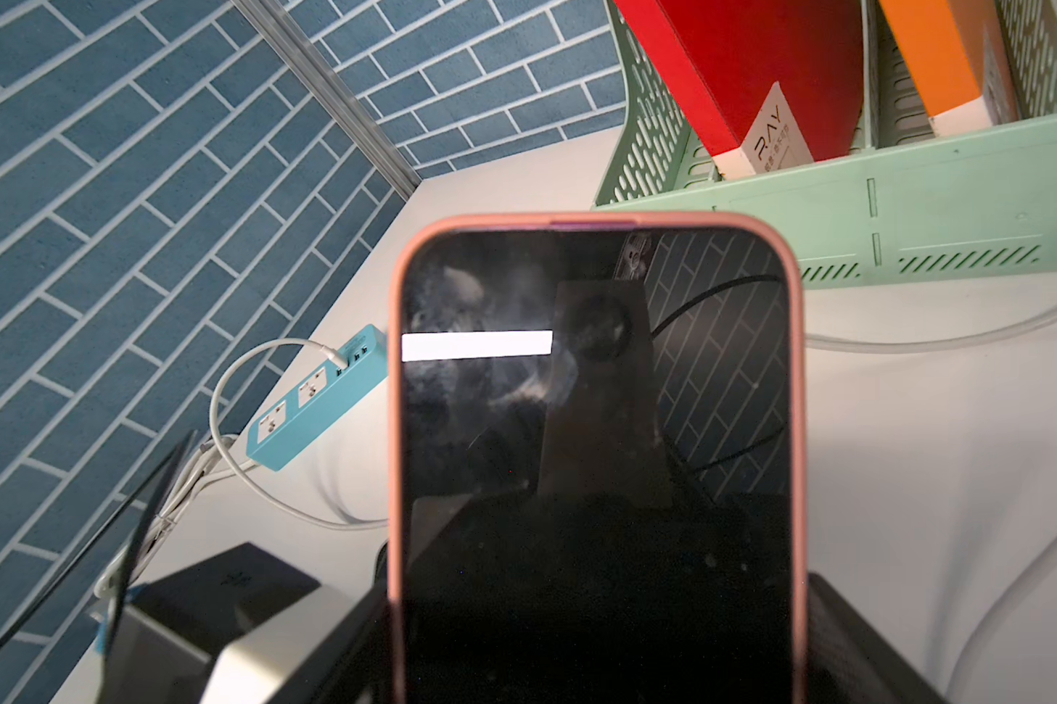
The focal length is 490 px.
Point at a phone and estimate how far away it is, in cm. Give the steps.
Position in the image: (599, 357)
Opposite edges: (390, 474), (804, 474)
Apparent size = 804 − 390 = 414 px
True size ≈ 6.8 cm
Distance = focal length × true size ÷ apparent size = 490 × 6.8 ÷ 414 = 8.0 cm
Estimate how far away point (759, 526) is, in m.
0.081
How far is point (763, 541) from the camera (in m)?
0.081
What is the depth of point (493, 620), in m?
0.080
